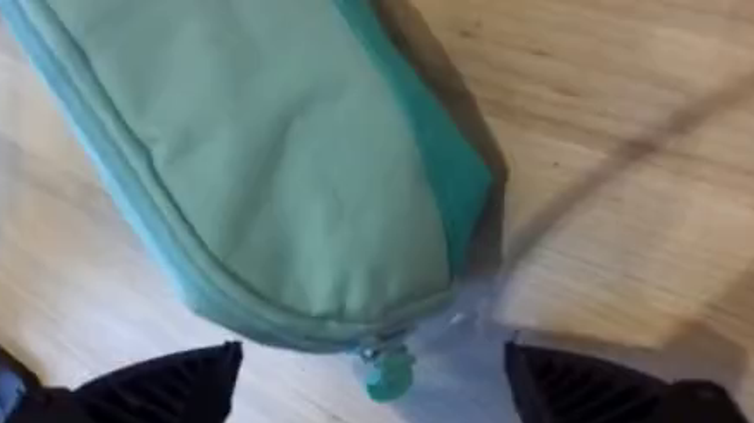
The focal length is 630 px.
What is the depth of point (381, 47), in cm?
18.1
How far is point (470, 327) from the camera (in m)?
0.224
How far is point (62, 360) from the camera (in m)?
0.391
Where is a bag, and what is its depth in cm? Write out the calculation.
Position in the image: (296, 174)
Edge pixels: (141, 238), (398, 54)
Span in pixels = sqrt((398 - 141)**2 + (238 - 54)**2) = 316 px
Real span ~ 9.0 cm
Depth = focal length * real span / span in pixels = 630 * 9.0 / 316 = 17.9 cm
